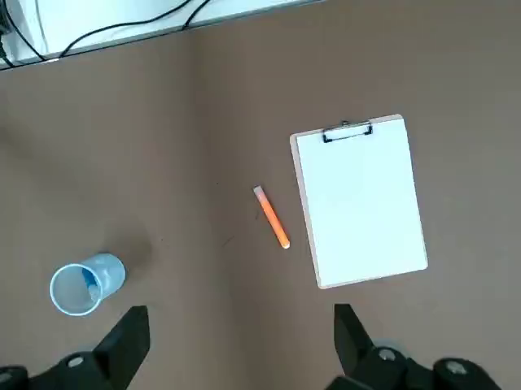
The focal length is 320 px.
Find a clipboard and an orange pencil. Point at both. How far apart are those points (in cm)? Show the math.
Clipboard: pixel (358, 204), depth ≈ 61.2 cm
Orange pencil: pixel (272, 217), depth ≈ 61.2 cm
Offset across the image ≈ 16.9 cm
Depth offset = 61.2 − 61.2 = 0.0 cm
Straight-line distance = √(offset across the image² + depth offset²) = √(16.9² + 0.0²) = 16.9 cm
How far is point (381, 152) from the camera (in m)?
0.61
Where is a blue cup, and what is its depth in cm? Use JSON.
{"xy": [108, 274], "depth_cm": 56.6}
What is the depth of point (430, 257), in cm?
61.5
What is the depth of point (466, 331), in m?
0.62
